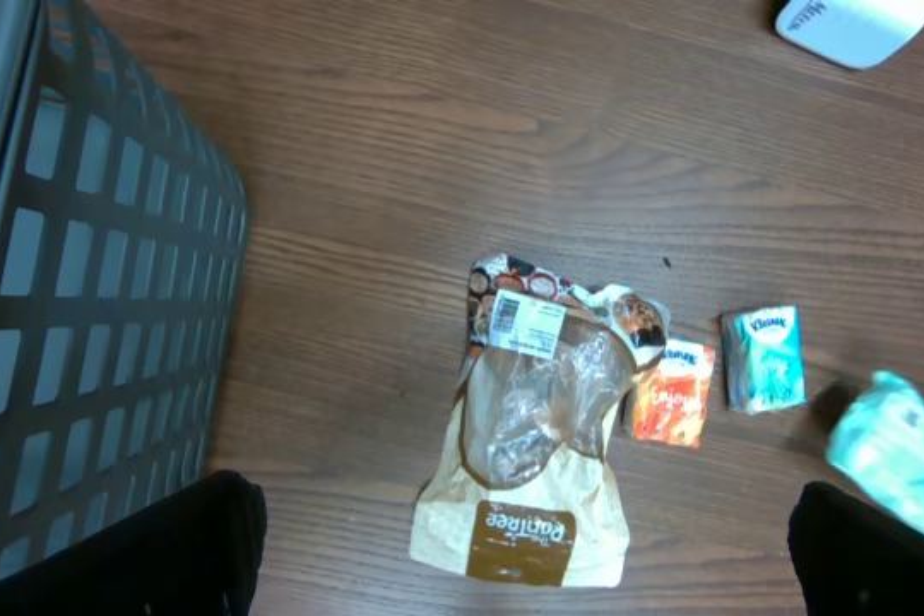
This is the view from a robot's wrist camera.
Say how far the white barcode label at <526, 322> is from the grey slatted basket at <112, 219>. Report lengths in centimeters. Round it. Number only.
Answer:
23
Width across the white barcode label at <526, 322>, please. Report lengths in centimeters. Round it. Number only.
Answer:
5
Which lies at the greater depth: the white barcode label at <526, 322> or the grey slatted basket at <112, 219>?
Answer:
white barcode label
